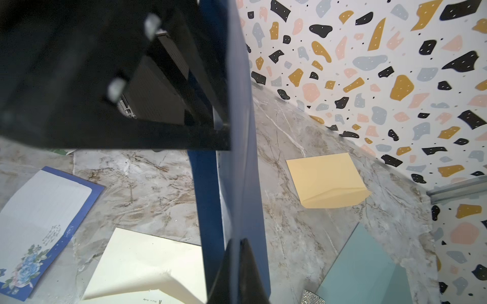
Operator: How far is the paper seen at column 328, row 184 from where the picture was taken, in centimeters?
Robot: Approximately 45.4 cm.
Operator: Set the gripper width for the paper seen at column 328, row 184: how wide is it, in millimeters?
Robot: Approximately 139 mm.
